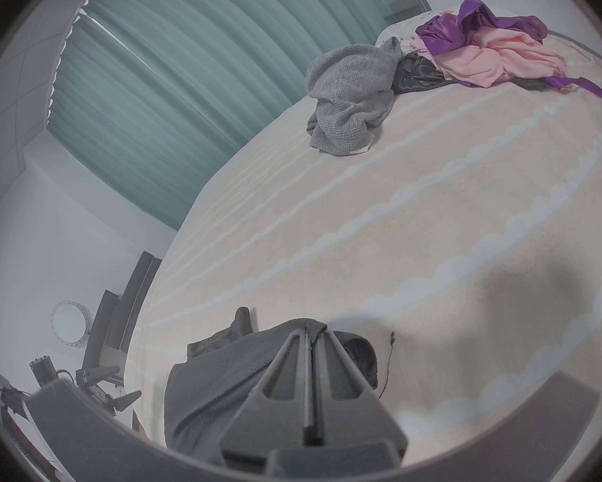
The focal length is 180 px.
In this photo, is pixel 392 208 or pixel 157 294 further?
pixel 157 294

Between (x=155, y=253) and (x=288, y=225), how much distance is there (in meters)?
2.480

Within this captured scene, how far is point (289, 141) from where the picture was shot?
438 millimetres

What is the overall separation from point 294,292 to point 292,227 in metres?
0.085

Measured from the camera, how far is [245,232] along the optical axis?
0.301 meters

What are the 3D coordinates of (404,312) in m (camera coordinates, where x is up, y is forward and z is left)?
(-0.045, 0.098, -0.064)

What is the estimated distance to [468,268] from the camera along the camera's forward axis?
3.27 inches

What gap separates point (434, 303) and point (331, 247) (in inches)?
3.77

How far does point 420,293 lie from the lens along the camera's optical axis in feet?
0.319

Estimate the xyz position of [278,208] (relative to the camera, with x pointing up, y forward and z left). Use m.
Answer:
(0.050, 0.270, 0.034)

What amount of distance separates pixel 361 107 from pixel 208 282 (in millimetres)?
362

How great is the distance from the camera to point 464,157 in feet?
0.372

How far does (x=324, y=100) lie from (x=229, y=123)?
55.19 inches

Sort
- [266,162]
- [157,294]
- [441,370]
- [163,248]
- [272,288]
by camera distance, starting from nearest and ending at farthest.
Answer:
1. [441,370]
2. [272,288]
3. [266,162]
4. [157,294]
5. [163,248]

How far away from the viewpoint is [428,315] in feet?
0.288

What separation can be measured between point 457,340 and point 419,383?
32mm

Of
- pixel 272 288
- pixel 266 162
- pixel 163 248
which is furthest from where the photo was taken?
pixel 163 248

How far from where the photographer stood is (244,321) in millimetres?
168

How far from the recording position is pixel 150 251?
185.7 cm

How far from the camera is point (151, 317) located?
489mm

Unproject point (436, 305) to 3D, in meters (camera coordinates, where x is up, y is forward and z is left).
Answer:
(-0.039, 0.087, -0.081)

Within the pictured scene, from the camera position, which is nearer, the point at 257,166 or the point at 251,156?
the point at 257,166

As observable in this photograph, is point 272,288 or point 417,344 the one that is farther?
point 272,288
